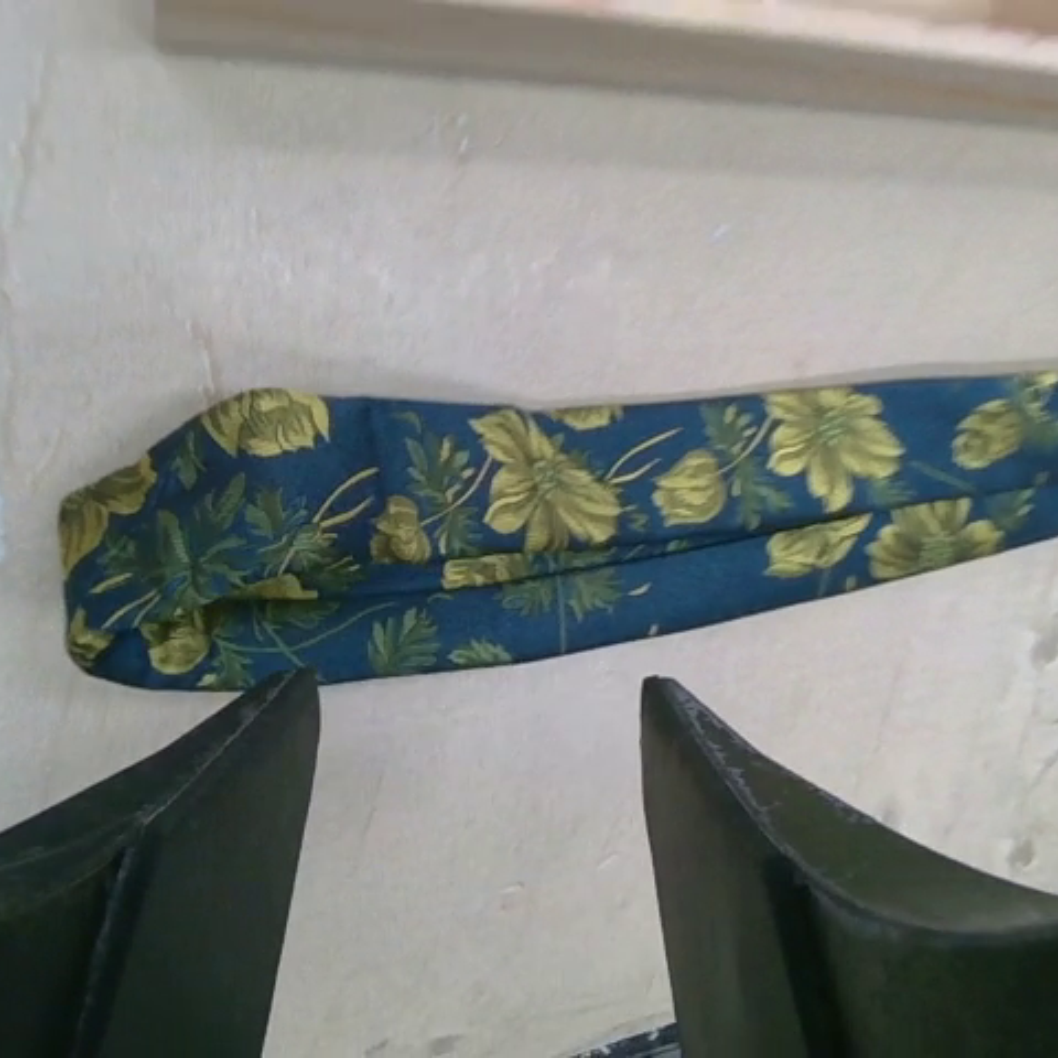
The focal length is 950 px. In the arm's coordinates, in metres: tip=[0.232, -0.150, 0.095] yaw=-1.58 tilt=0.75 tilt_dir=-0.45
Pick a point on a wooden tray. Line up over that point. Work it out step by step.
Wooden tray: pixel (911, 65)
Where the gripper would land: (373, 590)
Gap right in the picture: about 0.119 m
Gap up in the picture: about 0.118 m
Picture right, in the arm's axes = (cos(yaw), sin(yaw)) = (cos(-1.58), sin(-1.58)) = (-0.009, -1.000)
Picture up, in the arm's axes = (-sin(yaw), cos(yaw)) = (1.000, -0.009)
Move = gap right * picture right + gap up * picture up = 0.119 * (-0.009, -1.000) + 0.118 * (1.000, -0.009) = (0.117, -0.120) m
Goal = tip + move = (0.232, -0.150) + (0.117, -0.120) = (0.349, -0.270) m
Length of the move = sqrt(0.117^2 + (-0.120)^2) = 0.168 m
Lined up before the move (within 0.02 m)? 0.168 >= 0.02, so no
